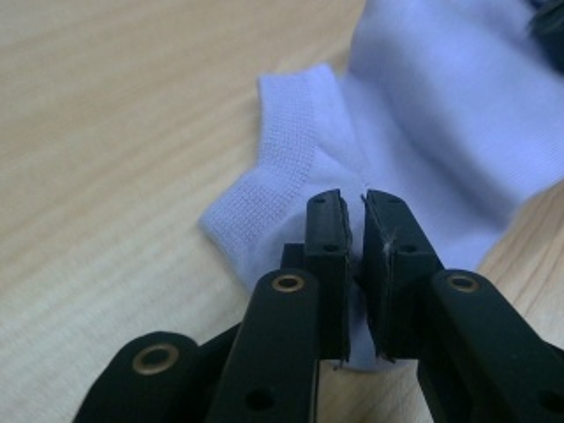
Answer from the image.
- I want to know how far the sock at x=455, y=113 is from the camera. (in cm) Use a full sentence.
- The sock at x=455, y=113 is at a depth of 11.8 centimeters.
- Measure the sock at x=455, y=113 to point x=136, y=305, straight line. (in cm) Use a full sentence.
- The real-world distance between the sock at x=455, y=113 and point x=136, y=305 is approximately 11.2 centimeters.
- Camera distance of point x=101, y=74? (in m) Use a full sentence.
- The z-distance from the camera to point x=101, y=74 is 0.155 meters.
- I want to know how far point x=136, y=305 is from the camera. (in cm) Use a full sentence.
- The range from the camera to point x=136, y=305 is 11.1 centimeters.
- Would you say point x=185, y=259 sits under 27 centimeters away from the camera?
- Yes.
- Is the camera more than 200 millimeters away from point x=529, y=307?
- No.
